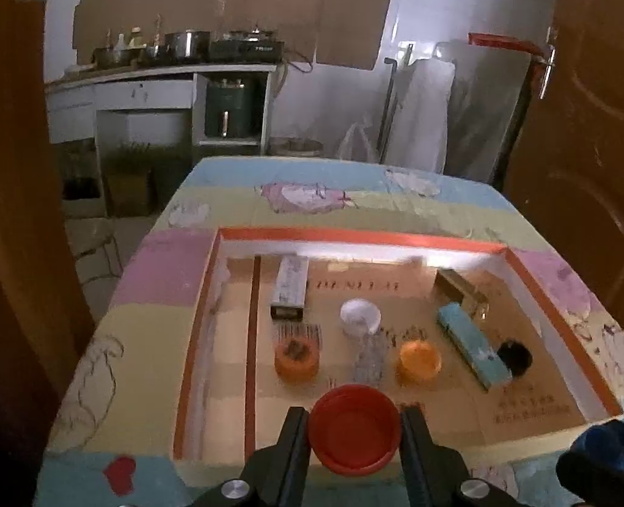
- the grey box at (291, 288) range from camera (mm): 299
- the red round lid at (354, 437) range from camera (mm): 108
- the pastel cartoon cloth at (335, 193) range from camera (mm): 518
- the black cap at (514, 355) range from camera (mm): 255
